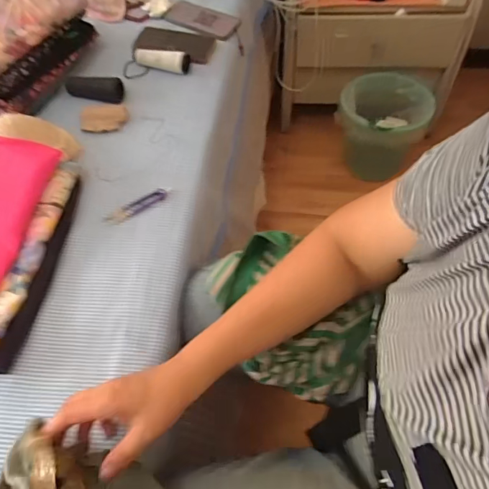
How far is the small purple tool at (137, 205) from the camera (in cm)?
63.7
